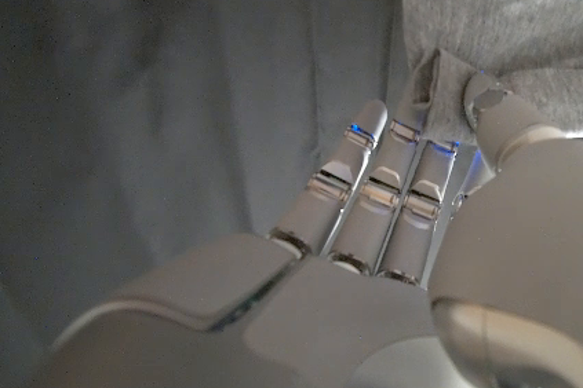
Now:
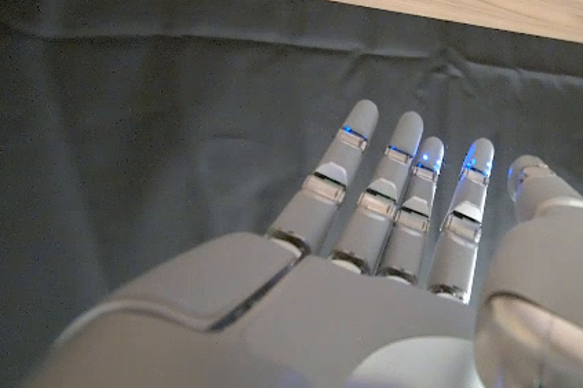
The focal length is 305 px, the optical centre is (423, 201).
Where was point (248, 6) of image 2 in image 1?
out of view
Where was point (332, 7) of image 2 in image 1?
out of view
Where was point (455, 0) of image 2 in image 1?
out of view
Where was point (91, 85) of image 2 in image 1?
out of view
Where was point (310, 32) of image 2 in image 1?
out of view
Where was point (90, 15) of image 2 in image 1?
out of view
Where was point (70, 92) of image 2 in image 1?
out of view
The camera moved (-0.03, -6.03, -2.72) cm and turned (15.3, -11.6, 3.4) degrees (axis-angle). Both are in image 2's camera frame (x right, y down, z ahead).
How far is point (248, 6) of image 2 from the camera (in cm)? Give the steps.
Match in image 1: out of view, so can't triangulate
Estimated depth ~ 31.0 cm
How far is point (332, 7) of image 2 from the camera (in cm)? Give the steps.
Match in image 1: out of view, so can't triangulate
Estimated depth ~ 33.7 cm
